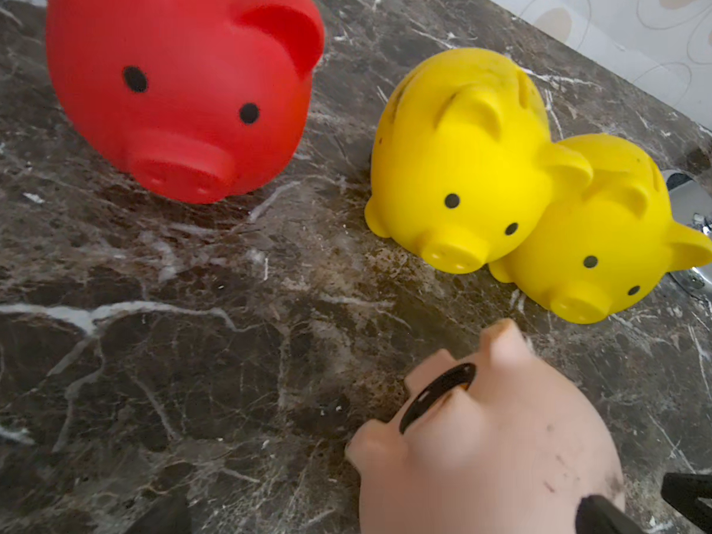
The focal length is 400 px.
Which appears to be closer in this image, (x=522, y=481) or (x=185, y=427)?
(x=522, y=481)

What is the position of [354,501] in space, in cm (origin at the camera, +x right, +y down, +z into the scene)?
(0.0, 11.0, 19.2)

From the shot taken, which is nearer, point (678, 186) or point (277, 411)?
point (277, 411)

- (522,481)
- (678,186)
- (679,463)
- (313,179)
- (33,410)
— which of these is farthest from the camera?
(678,186)

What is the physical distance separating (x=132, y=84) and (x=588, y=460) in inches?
7.88

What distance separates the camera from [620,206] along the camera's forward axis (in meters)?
0.211

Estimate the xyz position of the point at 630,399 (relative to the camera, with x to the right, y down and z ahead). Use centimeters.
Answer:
(22.4, 10.1, 30.2)

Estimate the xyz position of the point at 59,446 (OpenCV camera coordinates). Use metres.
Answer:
(-0.115, 0.066, 0.158)

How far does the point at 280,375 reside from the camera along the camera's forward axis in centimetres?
20.1

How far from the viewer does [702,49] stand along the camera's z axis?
1.763 feet

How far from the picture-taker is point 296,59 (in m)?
0.156

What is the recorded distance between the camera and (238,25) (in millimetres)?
141

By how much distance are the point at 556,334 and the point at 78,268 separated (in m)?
0.303

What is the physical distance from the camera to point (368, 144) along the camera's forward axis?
0.938 ft

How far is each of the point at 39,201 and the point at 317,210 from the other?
132 millimetres

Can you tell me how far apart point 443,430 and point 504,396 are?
0.093ft

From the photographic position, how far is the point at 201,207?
8.58 inches

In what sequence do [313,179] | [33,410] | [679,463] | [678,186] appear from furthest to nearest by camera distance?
[678,186], [679,463], [313,179], [33,410]

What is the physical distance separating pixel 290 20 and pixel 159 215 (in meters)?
0.114

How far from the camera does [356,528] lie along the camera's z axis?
0.614ft

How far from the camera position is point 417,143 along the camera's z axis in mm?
195

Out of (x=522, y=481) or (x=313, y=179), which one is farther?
(x=313, y=179)

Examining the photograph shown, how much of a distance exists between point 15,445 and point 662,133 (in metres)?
0.692
